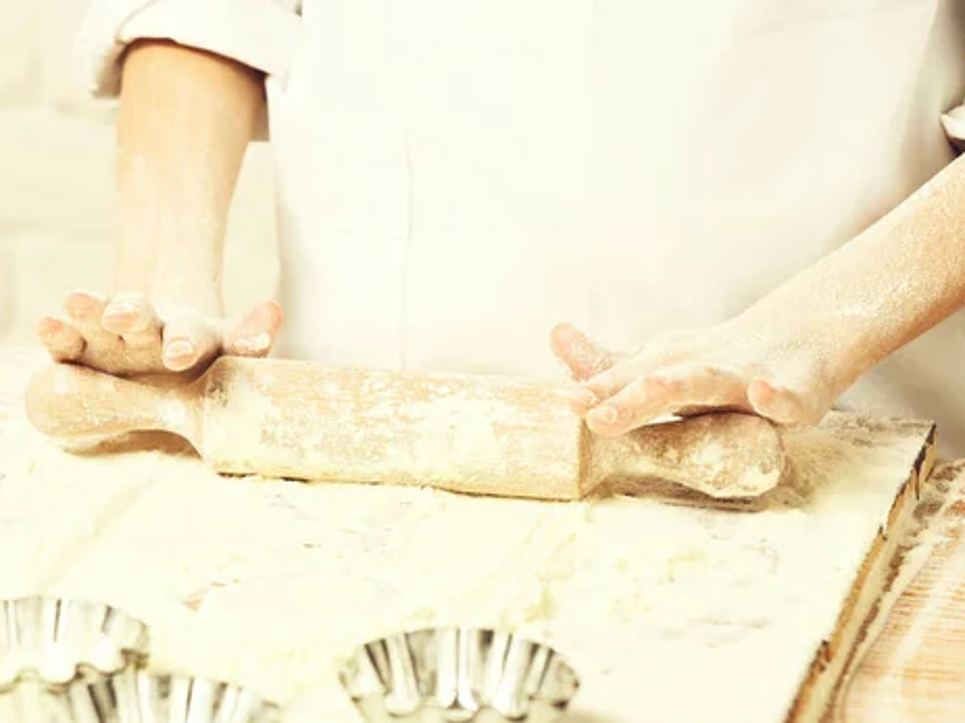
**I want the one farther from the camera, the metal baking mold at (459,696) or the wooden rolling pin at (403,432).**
The wooden rolling pin

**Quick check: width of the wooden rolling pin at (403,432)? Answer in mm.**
54 mm

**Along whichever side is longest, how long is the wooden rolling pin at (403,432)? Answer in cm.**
38.0 cm

